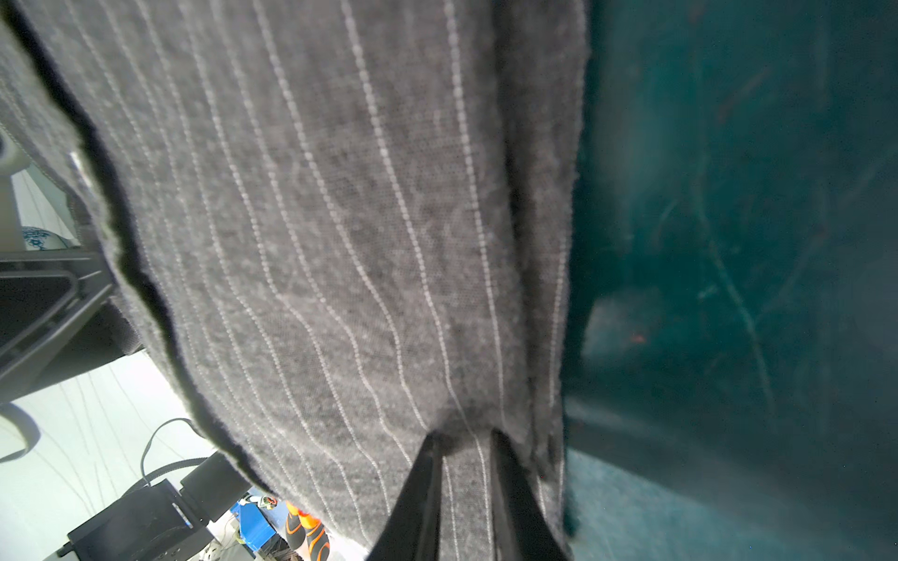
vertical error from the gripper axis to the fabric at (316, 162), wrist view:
7.9 cm up.
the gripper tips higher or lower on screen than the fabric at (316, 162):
Lower.
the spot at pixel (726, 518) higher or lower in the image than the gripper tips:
Lower.
